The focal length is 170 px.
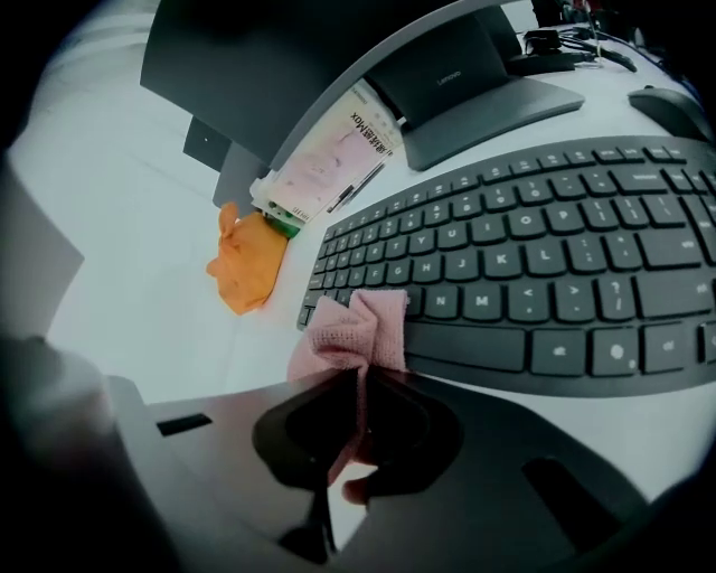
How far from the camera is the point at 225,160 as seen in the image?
0.285 metres

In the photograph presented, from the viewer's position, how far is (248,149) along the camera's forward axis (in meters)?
0.181

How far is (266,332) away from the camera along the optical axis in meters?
0.284

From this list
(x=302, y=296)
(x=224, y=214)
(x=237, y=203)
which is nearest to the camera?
(x=302, y=296)

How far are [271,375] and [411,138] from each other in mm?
392

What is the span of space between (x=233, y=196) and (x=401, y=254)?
519mm

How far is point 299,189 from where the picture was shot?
295mm

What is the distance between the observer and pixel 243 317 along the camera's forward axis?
54.1 centimetres

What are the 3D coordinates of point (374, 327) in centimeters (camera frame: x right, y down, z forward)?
(0.8, 2.8, 10.9)

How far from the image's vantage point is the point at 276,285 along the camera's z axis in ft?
1.140

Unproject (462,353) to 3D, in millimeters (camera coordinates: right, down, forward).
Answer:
(43, 29, 63)

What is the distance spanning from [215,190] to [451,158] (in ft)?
1.839

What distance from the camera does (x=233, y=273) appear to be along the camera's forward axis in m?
0.307

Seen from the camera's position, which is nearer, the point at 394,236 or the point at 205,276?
the point at 394,236

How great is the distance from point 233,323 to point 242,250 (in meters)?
0.376

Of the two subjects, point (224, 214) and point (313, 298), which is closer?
point (313, 298)

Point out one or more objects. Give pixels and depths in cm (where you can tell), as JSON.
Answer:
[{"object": "pink cloth", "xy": [355, 326], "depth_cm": 10.9}, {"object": "printed booklet", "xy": [335, 157], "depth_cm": 24.5}, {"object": "orange bag", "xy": [248, 264], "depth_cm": 32.9}, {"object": "dark keyboard", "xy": [537, 269]}]

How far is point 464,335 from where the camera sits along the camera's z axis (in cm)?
6.5
